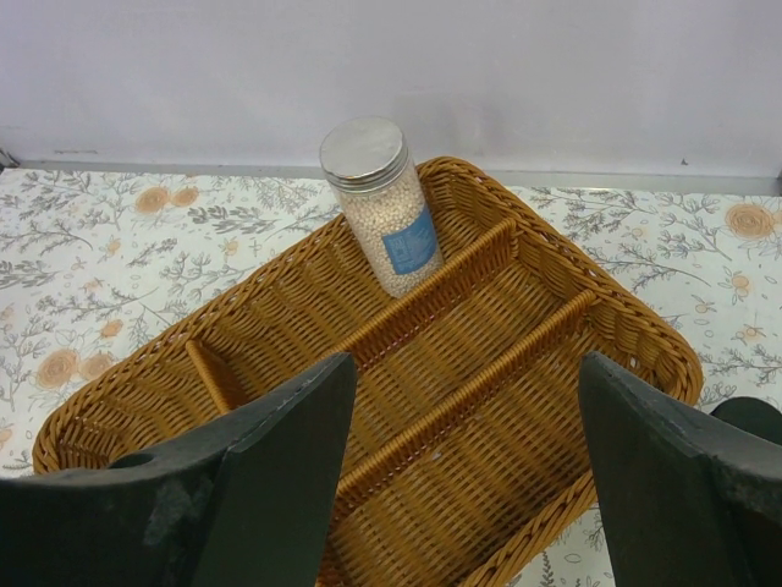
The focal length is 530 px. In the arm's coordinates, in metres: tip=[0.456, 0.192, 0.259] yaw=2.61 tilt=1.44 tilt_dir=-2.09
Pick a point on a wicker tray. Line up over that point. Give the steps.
Wicker tray: at (467, 483)
Spot straight below the gripper: (520, 521)
Gap right in the picture ≈ -0.037 m
Gap up in the picture ≈ 0.027 m
Picture right, in the arm's axes = (cos(yaw), sin(yaw)) = (cos(2.61), sin(2.61)) = (-0.862, 0.507)
Picture up, in the arm's axes = (-sin(yaw), cos(yaw)) = (-0.507, -0.862)
Move = gap right × picture right + gap up × picture up = -0.037 × (-0.862, 0.507) + 0.027 × (-0.507, -0.862) = (0.018, -0.042) m
Target = tip + move = (0.456, 0.192) + (0.018, -0.042) = (0.474, 0.150) m
Length of the move = √(0.018² + (-0.042)²) = 0.046 m
Lined up to begin with (within 0.02 m)? 0.046 ≥ 0.02, so no
